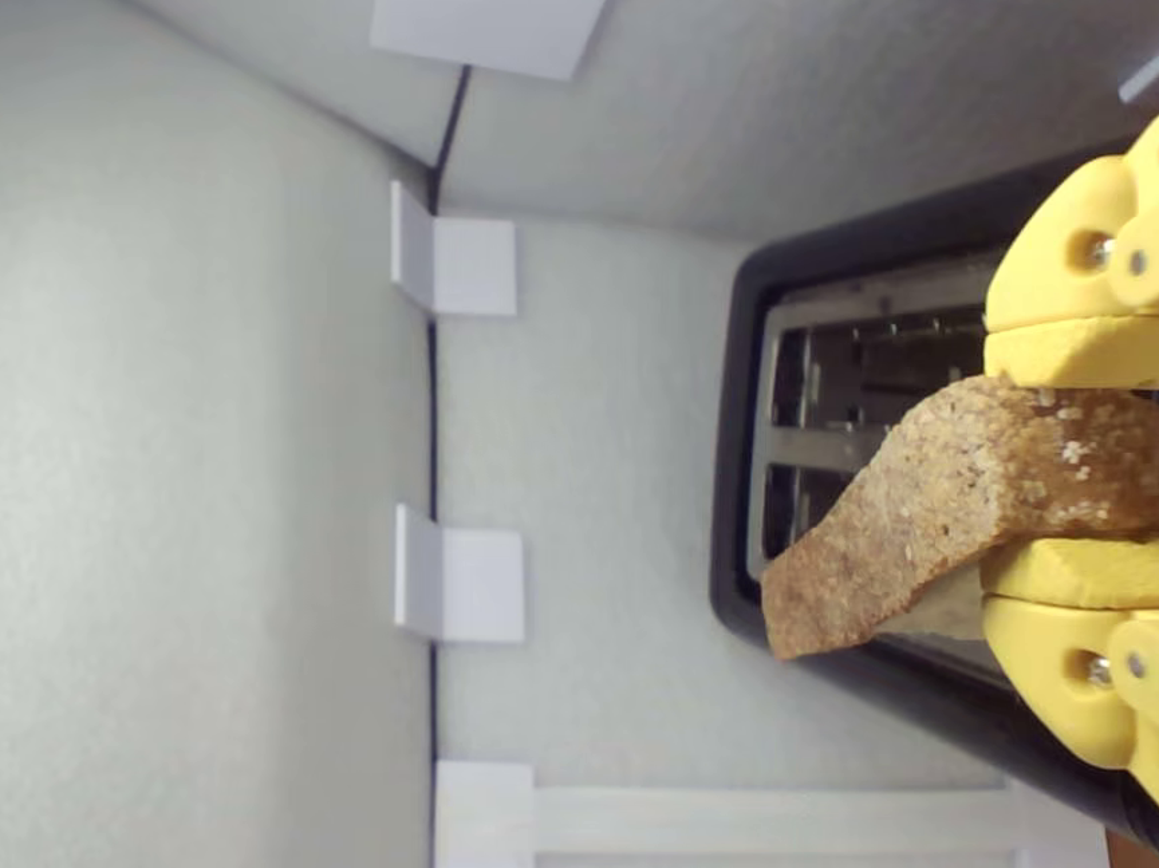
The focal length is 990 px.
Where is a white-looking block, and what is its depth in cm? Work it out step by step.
Location: (458, 591)
Endpoints: (459, 529), (459, 640)
Size in the image = 640 - 529 = 111 px
True size ≈ 7.2 cm
Depth = focal length × true size / size in the image = 990 × 7.2 / 111 = 64.2 cm
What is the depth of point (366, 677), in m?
0.57
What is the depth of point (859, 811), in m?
0.62
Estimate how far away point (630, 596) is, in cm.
65.7
